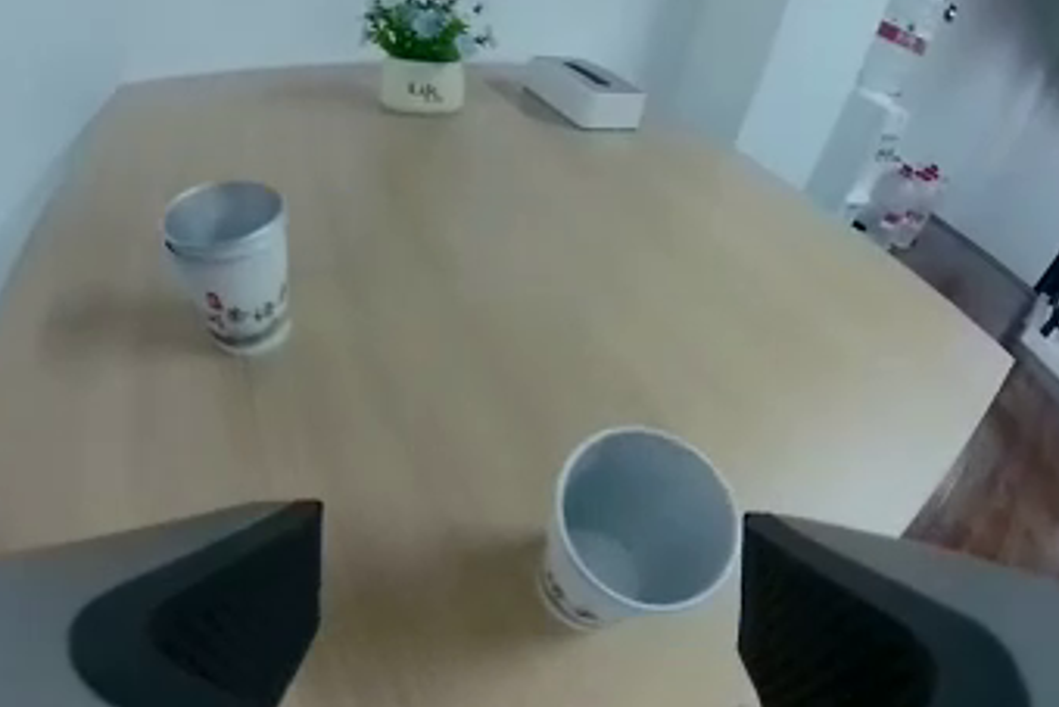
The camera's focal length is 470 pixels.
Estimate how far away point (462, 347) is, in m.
0.334
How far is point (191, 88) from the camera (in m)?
0.627
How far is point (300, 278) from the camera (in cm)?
35.6
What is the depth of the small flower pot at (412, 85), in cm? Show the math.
Actual size ≈ 11.5 cm
Edge pixels: (381, 87), (462, 87)
Size in pixels = 462 − 381 = 81 px
Distance = focal length × actual size / size in pixels = 470 × 11.5 / 81 = 66.7 cm
